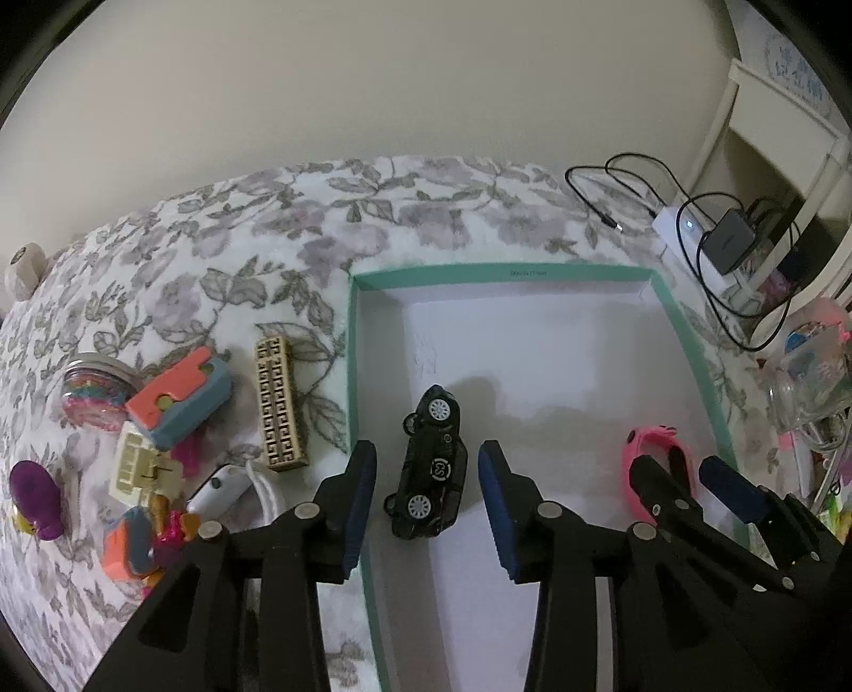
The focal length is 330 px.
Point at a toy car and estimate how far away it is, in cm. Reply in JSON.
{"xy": [430, 463], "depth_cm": 13.8}
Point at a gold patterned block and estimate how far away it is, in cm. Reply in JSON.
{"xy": [280, 405], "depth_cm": 16.8}
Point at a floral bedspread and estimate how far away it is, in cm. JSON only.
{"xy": [267, 235], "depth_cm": 25.5}
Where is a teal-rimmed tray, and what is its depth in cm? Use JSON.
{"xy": [501, 273], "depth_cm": 20.5}
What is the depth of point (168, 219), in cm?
28.4
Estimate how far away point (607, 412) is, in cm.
18.3
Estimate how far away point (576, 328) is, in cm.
21.1
